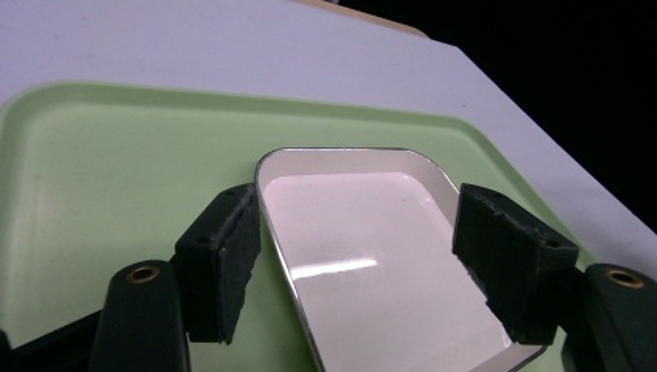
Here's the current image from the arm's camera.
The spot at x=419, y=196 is 0 centimetres above the table.
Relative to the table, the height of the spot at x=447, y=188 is 2 centimetres.
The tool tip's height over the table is 8 centimetres.
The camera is 15 centimetres above the table.
